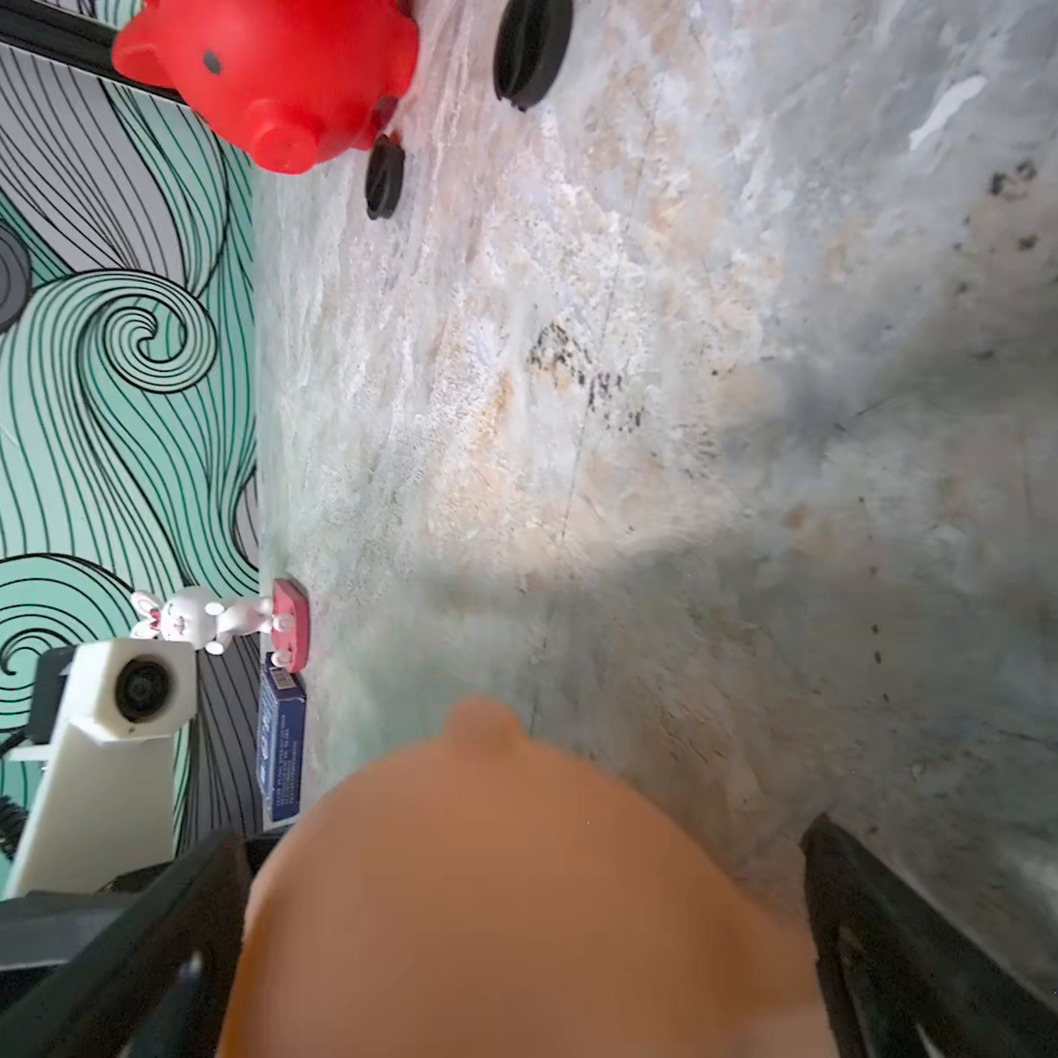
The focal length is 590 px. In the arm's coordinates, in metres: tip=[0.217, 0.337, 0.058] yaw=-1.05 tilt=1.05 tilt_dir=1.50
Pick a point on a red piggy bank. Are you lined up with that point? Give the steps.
Red piggy bank: at (291, 75)
Spot straight below the gripper: (744, 784)
Offset right in the picture ≈ -0.162 m
Offset up in the picture ≈ 0.223 m
Picture right, in the arm's axes = (cos(yaw), sin(yaw)) = (cos(-1.05), sin(-1.05)) = (0.498, -0.867)
Picture up, in the arm's axes = (-sin(yaw), cos(yaw)) = (0.867, 0.498)
Move = offset right * picture right + offset up * picture up = -0.162 * (0.498, -0.867) + 0.223 * (0.867, 0.498) = (0.113, 0.252) m
Goal = tip + move = (0.217, 0.337) + (0.113, 0.252) = (0.330, 0.589) m
Length of the move = sqrt(0.113^2 + 0.252^2) = 0.276 m
Lined up (within 0.02 m)? 0.276 >= 0.02, so no
